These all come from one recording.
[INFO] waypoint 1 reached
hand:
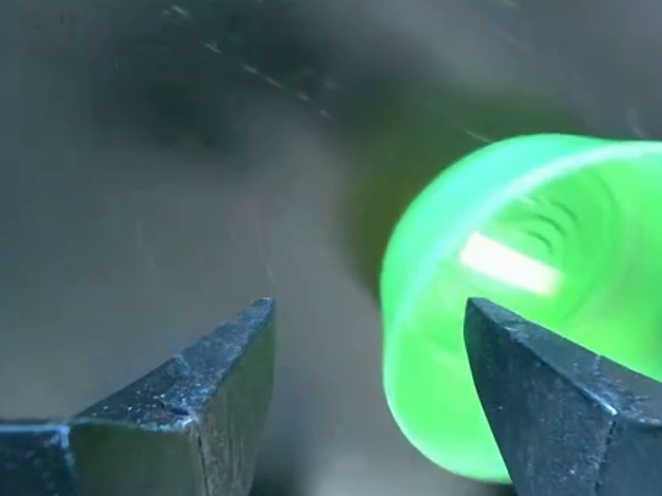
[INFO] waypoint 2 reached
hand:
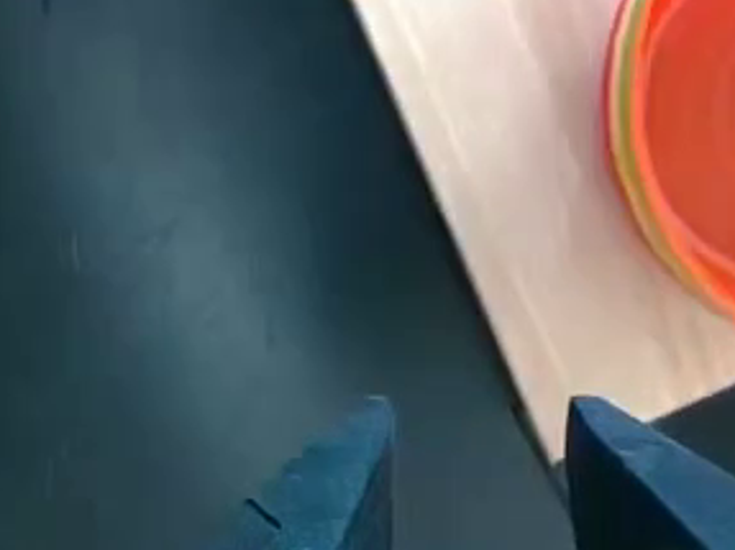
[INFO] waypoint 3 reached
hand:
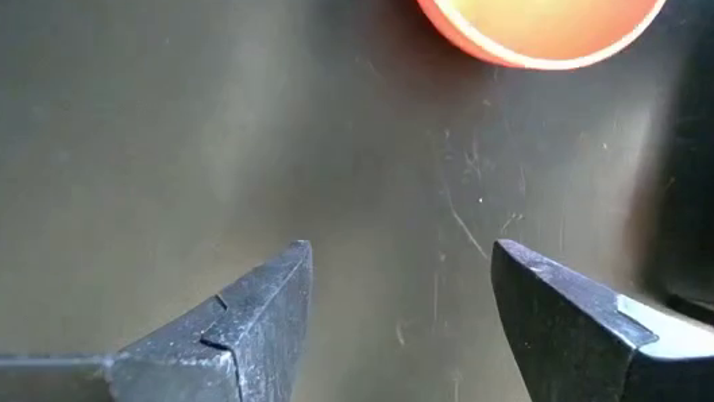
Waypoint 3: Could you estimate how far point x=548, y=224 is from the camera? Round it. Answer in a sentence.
Point x=548, y=224 sits about 30 cm away.
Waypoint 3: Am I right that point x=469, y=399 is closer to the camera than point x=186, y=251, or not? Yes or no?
No.
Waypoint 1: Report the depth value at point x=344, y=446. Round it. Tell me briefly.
Roughly 23 cm from the viewpoint.
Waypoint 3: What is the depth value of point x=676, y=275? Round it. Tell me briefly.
Estimated at 32 cm.
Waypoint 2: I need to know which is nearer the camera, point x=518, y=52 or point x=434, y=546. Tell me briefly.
Closer: point x=518, y=52
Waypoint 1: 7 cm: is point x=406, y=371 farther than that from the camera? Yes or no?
Yes.
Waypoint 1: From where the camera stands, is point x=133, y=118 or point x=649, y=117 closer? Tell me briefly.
Point x=133, y=118, by the look of it.
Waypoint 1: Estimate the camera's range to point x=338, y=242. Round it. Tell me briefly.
17 cm.
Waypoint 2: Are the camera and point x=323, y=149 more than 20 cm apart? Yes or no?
Yes.
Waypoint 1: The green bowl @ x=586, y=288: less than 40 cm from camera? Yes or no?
Yes.
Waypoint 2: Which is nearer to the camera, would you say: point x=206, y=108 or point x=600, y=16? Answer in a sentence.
Point x=600, y=16 is nearer.
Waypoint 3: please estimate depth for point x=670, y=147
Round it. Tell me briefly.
Estimated at 31 cm.
